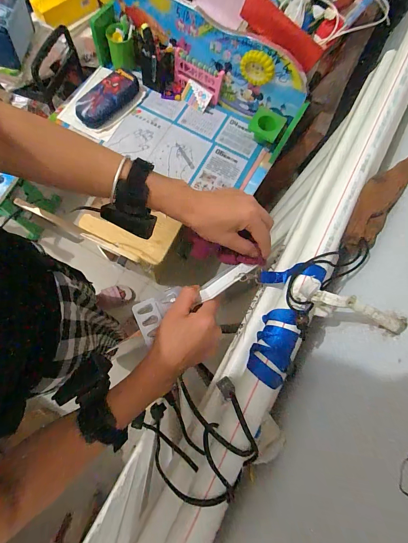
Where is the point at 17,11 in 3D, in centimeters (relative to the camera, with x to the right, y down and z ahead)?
(-49.6, -68.9, 64.5)

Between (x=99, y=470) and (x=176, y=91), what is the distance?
1.539 meters

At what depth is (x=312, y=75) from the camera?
2.592ft

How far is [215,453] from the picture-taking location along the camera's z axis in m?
0.245

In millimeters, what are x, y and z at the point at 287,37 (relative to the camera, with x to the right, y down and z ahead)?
(207, -597, 690)

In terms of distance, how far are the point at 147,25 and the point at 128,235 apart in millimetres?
620

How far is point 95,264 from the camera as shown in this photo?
1240mm

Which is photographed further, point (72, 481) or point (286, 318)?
point (72, 481)

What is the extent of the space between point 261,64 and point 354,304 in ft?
2.468

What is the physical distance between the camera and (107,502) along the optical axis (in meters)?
0.785

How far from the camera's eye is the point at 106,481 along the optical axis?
1.142 meters

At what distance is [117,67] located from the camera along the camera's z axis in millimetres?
832

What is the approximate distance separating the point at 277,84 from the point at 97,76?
574 mm

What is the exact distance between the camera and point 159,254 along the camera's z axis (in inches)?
35.94

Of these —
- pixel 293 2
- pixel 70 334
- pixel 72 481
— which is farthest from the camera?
pixel 72 481

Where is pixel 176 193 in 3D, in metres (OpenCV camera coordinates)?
(-0.035, -0.092, 0.312)

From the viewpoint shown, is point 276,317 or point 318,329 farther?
point 318,329

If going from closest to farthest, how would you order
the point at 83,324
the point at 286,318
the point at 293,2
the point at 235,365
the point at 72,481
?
the point at 286,318, the point at 235,365, the point at 83,324, the point at 293,2, the point at 72,481

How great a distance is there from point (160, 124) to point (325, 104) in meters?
0.485

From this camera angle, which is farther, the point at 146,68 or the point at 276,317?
the point at 146,68

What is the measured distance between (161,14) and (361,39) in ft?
1.773

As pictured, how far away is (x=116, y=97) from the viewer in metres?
0.811

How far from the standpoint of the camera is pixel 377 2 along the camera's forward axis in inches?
27.91
